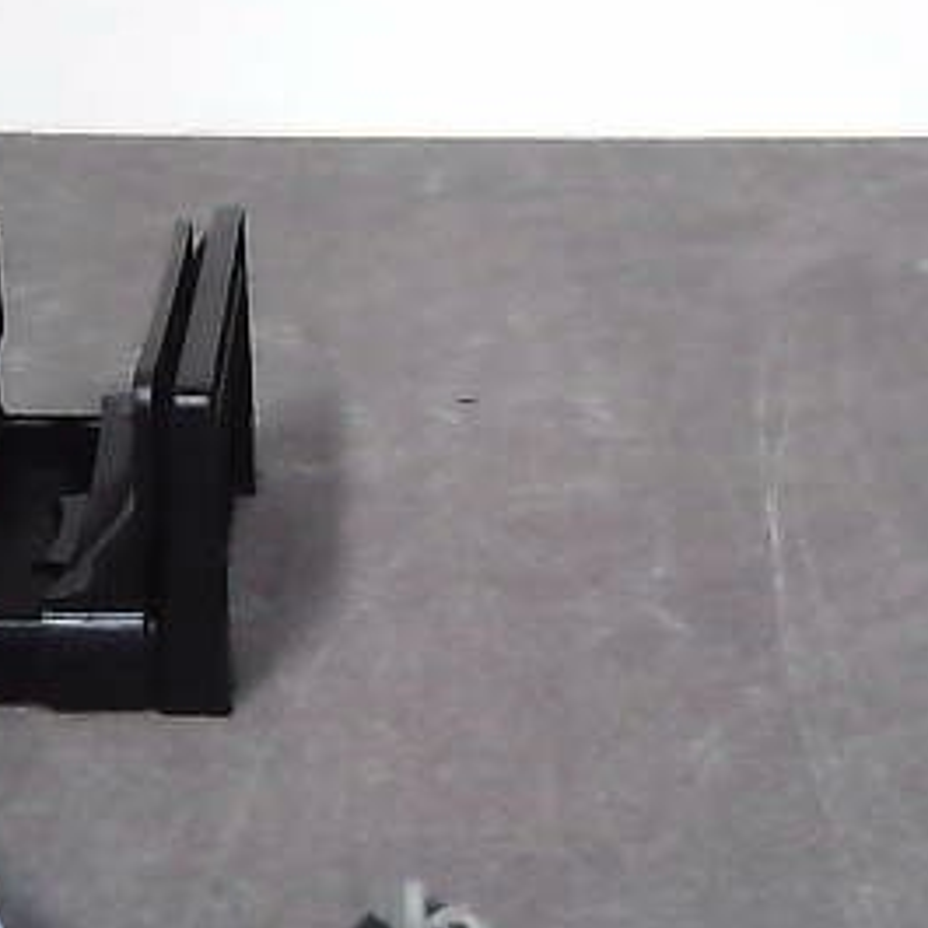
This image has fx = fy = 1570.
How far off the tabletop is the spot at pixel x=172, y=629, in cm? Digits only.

2.1

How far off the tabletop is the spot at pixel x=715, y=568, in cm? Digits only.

0.0

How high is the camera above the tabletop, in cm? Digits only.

21.4

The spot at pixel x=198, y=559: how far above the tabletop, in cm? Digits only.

3.9

